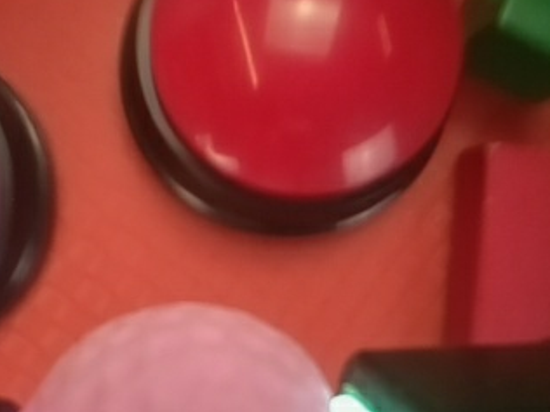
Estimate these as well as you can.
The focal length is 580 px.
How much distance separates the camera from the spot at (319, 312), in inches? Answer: 6.6
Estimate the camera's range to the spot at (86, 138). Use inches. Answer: 6.4
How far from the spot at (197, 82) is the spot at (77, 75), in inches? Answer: 1.9
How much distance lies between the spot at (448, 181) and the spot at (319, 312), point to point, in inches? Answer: 2.1
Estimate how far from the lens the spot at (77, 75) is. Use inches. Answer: 6.4
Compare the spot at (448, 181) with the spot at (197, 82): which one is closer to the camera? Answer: spot at (197, 82)
